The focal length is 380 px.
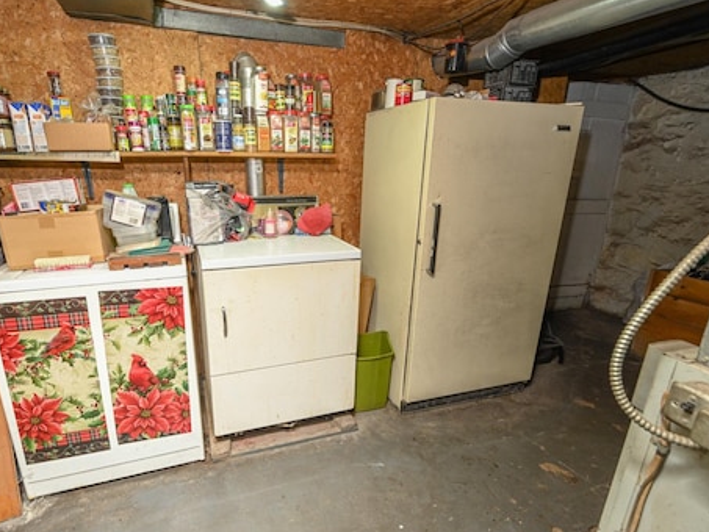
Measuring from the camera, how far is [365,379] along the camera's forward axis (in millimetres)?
2167

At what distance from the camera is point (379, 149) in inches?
89.5

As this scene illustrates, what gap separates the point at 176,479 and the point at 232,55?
223 centimetres

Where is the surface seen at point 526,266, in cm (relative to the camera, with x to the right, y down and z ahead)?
(96, 1, 230)

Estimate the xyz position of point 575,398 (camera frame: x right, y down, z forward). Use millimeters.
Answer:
(1374, 847, 2556)

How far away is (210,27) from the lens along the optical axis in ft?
6.57

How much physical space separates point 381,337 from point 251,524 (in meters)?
1.17

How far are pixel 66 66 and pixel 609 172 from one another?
431cm

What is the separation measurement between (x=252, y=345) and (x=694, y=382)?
59.8 inches

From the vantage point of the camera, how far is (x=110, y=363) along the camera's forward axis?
4.83ft

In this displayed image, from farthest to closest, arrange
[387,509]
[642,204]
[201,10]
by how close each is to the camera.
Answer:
[642,204] > [201,10] > [387,509]

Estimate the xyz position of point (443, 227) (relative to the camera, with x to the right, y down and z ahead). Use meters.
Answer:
(0.44, -0.19, 2.01)

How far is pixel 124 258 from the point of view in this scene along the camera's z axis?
148cm

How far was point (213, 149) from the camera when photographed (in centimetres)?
198

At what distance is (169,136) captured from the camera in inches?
74.6

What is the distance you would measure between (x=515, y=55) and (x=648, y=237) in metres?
2.41

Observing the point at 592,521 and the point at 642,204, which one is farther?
the point at 642,204

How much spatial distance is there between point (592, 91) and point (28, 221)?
4.25m

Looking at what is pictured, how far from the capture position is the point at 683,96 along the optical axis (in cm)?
336

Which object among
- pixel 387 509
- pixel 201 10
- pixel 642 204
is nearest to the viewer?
pixel 387 509

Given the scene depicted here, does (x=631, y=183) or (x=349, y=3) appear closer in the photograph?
(x=349, y=3)

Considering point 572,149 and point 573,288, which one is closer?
point 572,149

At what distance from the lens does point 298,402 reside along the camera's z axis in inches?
77.3
